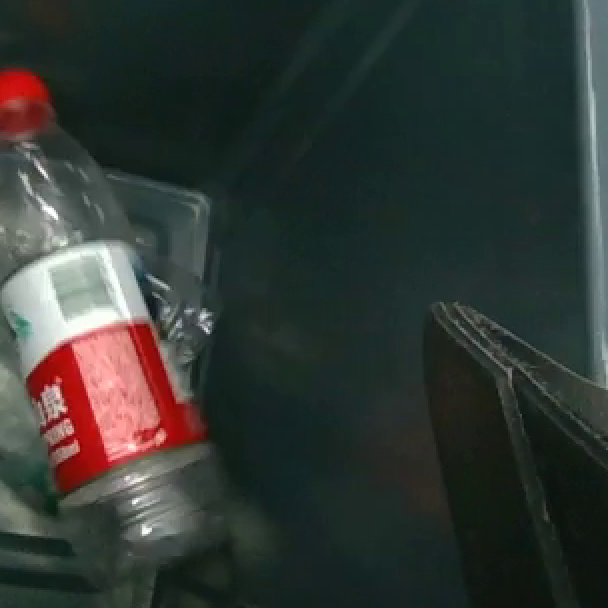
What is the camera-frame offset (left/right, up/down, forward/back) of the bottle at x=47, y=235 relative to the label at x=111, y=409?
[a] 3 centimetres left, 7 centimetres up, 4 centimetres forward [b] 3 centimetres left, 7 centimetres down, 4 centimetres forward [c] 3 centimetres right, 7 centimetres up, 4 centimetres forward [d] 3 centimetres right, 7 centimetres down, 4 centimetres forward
a
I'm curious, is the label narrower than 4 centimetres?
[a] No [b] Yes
a
